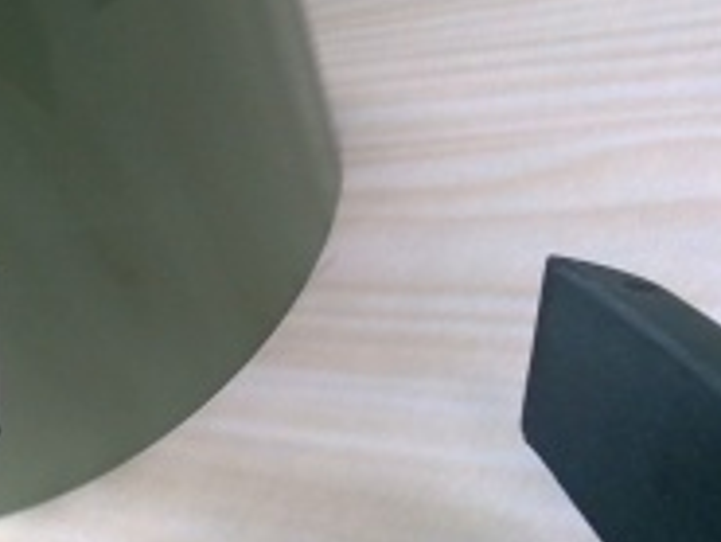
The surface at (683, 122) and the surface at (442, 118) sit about 0.049 meters from each other.
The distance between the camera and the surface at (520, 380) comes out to 0.153 meters.
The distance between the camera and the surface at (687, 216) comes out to 0.167 meters.
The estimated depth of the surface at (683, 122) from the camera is 0.183 meters.
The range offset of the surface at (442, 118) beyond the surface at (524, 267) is 0.034 meters.
